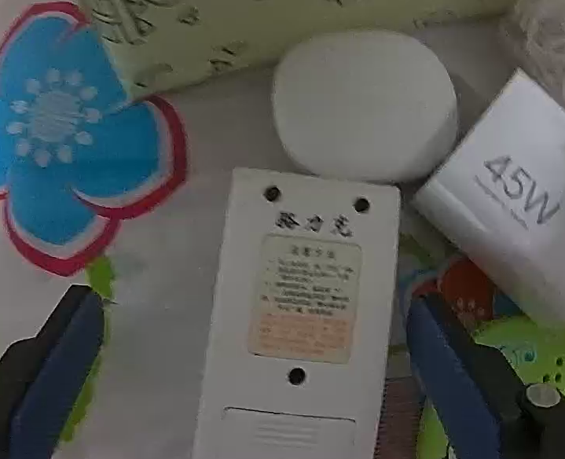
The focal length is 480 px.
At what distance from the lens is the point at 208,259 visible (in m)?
0.134

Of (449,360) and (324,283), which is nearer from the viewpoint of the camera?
(449,360)

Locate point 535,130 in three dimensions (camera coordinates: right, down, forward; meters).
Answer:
(0.066, -0.023, 0.111)

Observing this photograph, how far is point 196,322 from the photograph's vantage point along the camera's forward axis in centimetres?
13.1

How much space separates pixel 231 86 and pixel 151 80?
0.086 feet

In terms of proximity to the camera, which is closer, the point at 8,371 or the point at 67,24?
the point at 8,371

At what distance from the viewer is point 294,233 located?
11.8cm

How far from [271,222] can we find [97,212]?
54mm

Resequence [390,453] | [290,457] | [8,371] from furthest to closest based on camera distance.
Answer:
[390,453] → [290,457] → [8,371]

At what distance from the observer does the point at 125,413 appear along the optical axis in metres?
0.124

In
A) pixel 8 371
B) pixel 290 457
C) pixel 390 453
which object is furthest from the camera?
pixel 390 453

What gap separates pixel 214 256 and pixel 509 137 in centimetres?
8.5

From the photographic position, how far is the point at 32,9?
0.145 metres

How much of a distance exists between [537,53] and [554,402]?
4.30 inches

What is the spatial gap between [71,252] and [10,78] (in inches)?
2.59

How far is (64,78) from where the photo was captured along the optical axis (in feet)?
0.461

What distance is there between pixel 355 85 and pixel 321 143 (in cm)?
2.0

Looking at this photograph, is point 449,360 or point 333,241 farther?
point 333,241

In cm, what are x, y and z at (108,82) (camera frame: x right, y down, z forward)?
(-5.6, -4.6, 14.1)

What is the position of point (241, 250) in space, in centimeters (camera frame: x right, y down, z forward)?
(-1.0, 0.5, 11.7)

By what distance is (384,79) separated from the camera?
130mm

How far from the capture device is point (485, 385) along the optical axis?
80mm

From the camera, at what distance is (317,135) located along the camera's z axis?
127 millimetres
